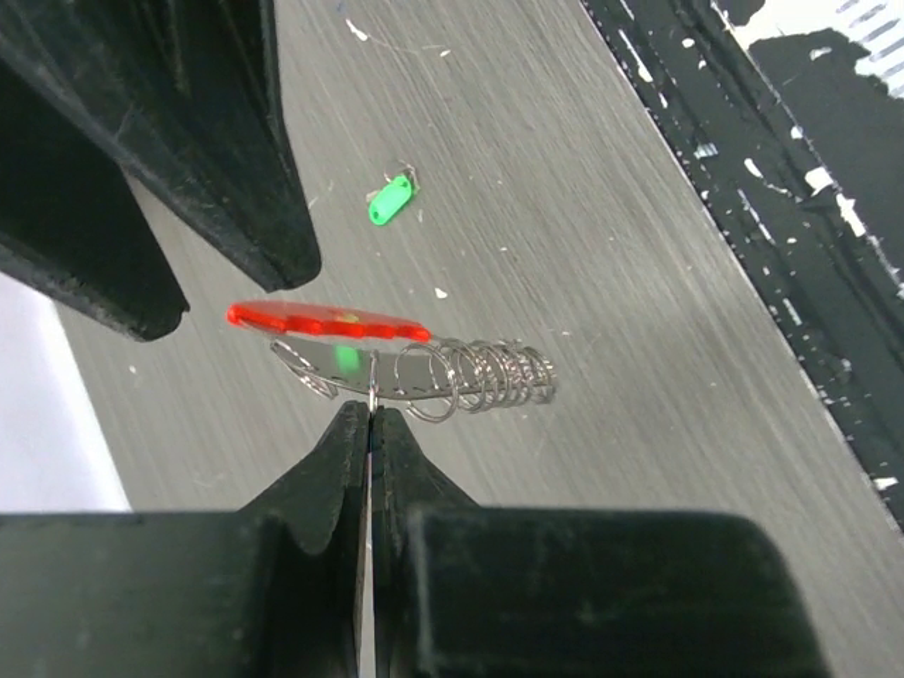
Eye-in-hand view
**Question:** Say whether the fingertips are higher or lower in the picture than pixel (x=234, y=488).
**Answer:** higher

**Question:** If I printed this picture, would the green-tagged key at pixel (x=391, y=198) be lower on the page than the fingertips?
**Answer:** no

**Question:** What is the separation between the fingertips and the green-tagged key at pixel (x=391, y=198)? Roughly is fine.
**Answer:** 38cm

